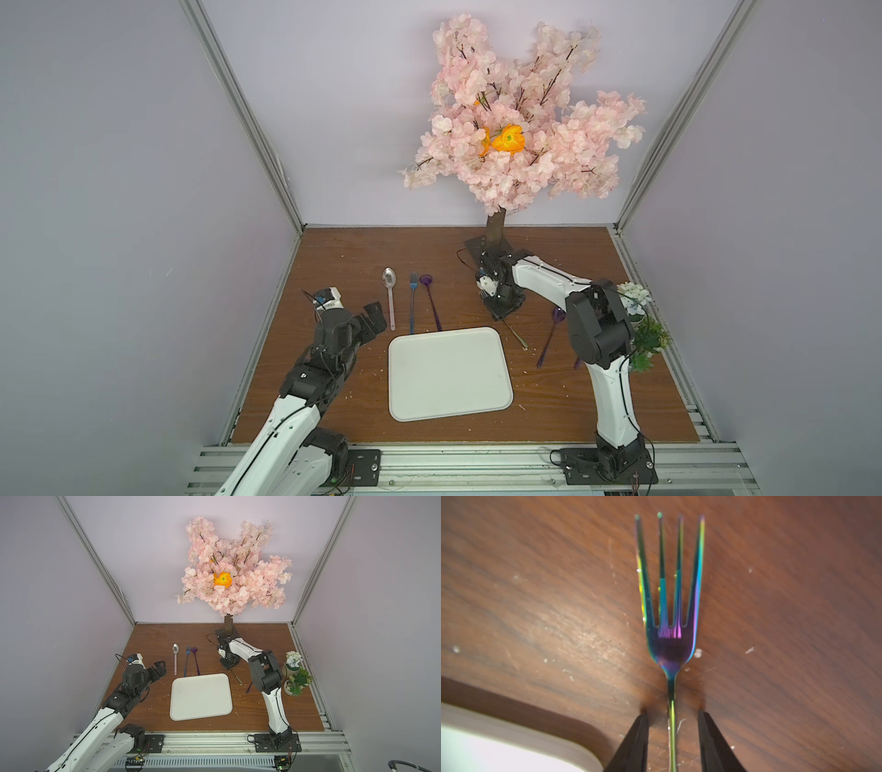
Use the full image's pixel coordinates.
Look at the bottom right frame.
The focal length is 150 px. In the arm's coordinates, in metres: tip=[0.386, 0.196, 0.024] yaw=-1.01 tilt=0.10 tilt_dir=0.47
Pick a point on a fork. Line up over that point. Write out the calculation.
Fork: at (670, 648)
Spot straight below the gripper: (667, 719)
Gap right in the image ≈ 0.001 m
Gap up in the image ≈ 0.048 m
Image right, in the arm's axes = (cos(yaw), sin(yaw)) = (cos(-1.01), sin(-1.01)) = (0.532, -0.847)
Image up, in the arm's axes = (-sin(yaw), cos(yaw)) = (0.847, 0.532)
Move = gap right × image right + gap up × image up = 0.001 × (0.532, -0.847) + 0.048 × (0.847, 0.532) = (0.041, 0.025) m
Goal = tip + move = (0.386, 0.196) + (0.041, 0.025) = (0.427, 0.221) m
Distance to move = √(0.041² + 0.025²) = 0.048 m
Lined up before the move (within 0.02 m)? 0.048 ≥ 0.02, so no
